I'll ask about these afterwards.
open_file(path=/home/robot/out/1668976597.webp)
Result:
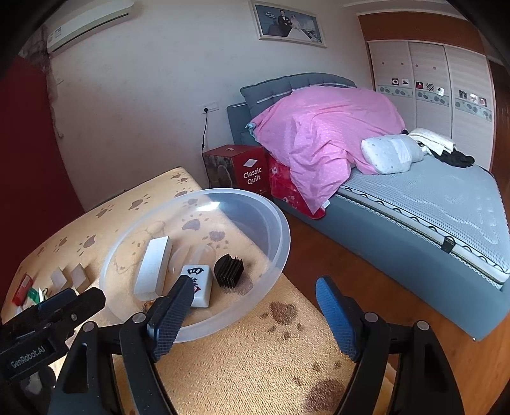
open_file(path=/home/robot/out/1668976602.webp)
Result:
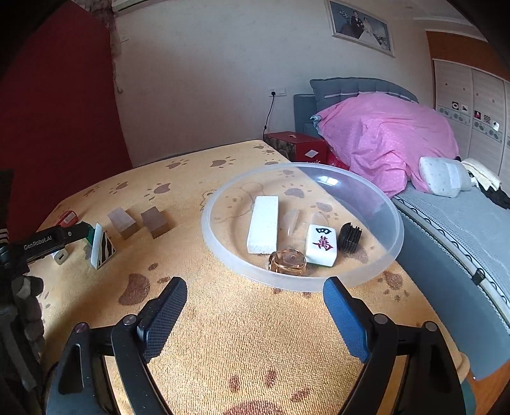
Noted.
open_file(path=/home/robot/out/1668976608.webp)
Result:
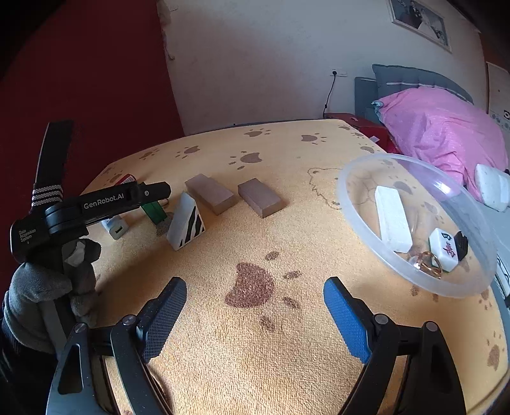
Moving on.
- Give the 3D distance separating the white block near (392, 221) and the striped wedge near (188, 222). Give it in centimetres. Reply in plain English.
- My estimate is 21.1 cm.
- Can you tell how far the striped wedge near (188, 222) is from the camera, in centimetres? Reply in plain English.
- 19.3 cm from the camera.
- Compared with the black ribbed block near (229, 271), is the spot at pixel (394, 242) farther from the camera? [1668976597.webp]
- Yep.
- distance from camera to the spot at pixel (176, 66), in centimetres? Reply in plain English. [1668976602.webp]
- 112.7 cm, roughly.
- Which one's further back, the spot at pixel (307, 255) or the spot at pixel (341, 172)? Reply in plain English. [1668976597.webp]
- I'd go with the spot at pixel (307, 255).
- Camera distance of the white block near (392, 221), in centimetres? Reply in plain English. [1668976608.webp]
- It's 16.7 cm away.
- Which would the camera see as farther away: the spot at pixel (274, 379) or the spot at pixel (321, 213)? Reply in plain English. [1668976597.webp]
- That would be the spot at pixel (321, 213).
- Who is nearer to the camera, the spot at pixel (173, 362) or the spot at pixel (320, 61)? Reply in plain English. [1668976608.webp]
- It looks like the spot at pixel (173, 362) is nearer.
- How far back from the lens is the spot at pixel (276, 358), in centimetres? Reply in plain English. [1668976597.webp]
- Depth: 12.2 cm.
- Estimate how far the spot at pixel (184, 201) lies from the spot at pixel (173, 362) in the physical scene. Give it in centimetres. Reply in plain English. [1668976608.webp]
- 15.6 cm or so.
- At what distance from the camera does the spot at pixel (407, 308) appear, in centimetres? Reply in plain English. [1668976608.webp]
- Looks like 11.6 cm.
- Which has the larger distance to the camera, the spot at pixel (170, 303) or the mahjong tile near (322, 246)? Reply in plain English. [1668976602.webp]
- the mahjong tile near (322, 246)
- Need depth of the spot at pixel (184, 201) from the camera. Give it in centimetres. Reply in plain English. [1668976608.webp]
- It's 19.8 cm away.
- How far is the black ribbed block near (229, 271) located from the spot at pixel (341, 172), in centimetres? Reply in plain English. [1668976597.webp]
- That's roughly 96.9 cm.
